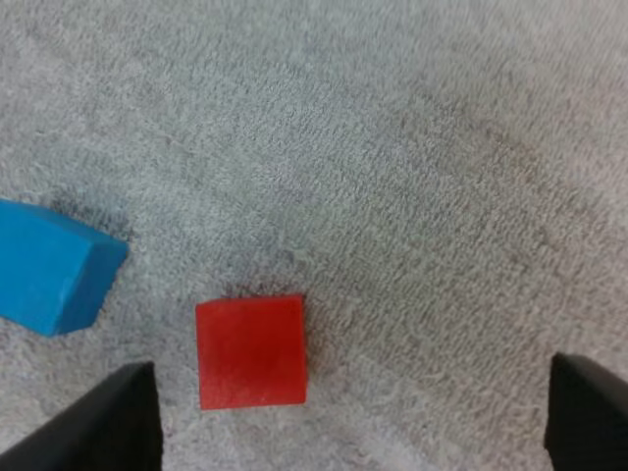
For the spot at x=139, y=139 and the spot at x=100, y=396, how much farther from the camera is the first in centimeters? A rough figure will do. Return JSON.
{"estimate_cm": 18}
Is it the spot at x=110, y=406 or the spot at x=402, y=386 that's closer to the camera? Return JSON.
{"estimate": "spot at x=110, y=406"}
The spot at x=583, y=174 is how far from the camera in centimeters? A rough figure will do. Return JSON.
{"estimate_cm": 26}
Kindly provide the distance between the spot at x=317, y=368 and the spot at x=100, y=396. In centimeters, please. A rough figure will do. Return JSON.
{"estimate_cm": 18}
Can you estimate how far the spot at x=110, y=406 is from the spot at x=139, y=139 in centimeters? A rough figure will do. Return JSON.
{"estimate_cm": 20}
